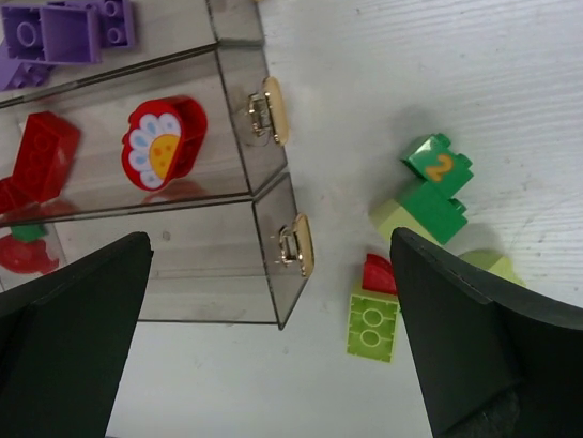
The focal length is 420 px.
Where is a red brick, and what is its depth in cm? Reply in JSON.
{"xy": [43, 155], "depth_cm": 31.8}
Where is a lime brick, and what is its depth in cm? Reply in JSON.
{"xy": [373, 327], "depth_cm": 27.5}
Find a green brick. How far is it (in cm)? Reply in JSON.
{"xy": [435, 165], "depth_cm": 22.6}
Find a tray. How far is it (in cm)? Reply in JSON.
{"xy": [220, 149], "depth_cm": 29.8}
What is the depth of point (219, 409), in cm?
36.7
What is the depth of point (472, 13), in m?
0.229
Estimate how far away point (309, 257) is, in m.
0.269
